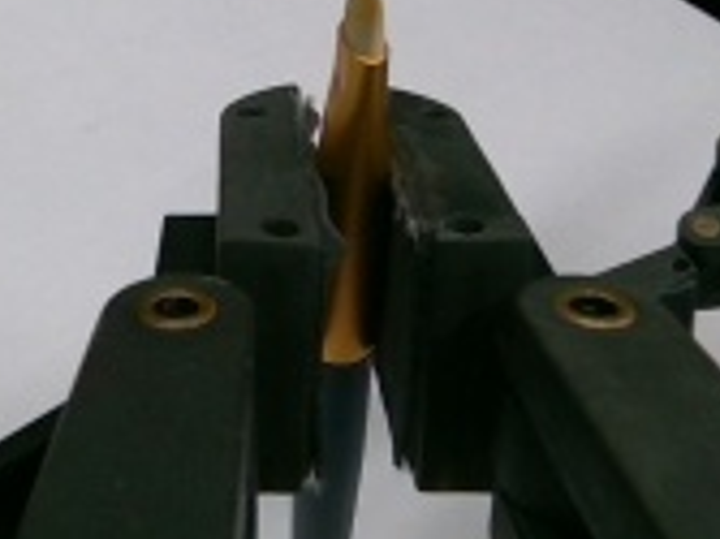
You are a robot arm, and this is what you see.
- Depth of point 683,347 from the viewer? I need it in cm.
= 7.3
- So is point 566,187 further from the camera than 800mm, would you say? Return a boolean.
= False
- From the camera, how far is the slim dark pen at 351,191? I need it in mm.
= 97
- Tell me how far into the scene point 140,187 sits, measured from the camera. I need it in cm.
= 30.0
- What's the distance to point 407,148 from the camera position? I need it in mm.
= 97
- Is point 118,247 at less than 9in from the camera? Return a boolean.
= False
